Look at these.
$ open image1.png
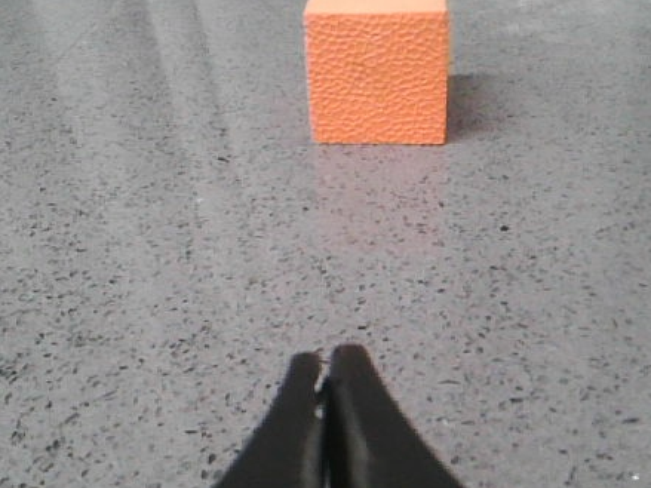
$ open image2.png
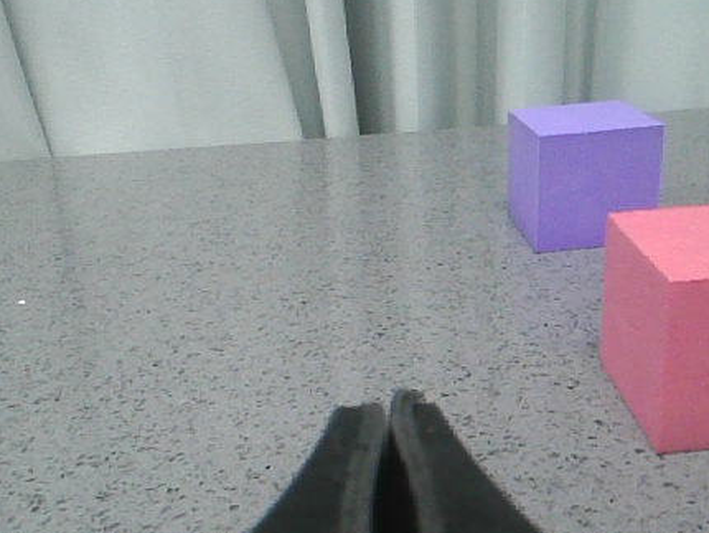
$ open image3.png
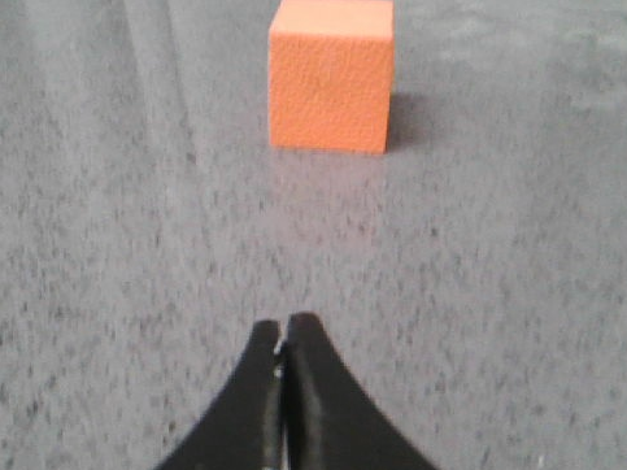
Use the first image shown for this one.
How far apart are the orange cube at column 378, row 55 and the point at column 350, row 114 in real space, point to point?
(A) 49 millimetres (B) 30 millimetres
B
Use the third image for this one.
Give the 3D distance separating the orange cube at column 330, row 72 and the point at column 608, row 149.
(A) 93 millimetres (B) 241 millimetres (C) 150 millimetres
C
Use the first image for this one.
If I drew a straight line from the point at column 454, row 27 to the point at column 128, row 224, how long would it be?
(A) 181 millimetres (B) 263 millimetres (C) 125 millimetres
B
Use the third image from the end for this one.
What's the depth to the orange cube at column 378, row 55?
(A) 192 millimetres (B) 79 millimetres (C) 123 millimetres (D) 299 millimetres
D
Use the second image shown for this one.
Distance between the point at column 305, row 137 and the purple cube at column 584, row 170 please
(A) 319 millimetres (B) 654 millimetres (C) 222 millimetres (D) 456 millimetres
A
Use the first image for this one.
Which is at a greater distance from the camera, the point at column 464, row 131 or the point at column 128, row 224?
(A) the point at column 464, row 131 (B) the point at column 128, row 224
A
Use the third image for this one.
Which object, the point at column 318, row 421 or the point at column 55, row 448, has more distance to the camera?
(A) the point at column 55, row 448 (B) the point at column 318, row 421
A
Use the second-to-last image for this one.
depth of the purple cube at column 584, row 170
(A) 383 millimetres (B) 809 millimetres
A
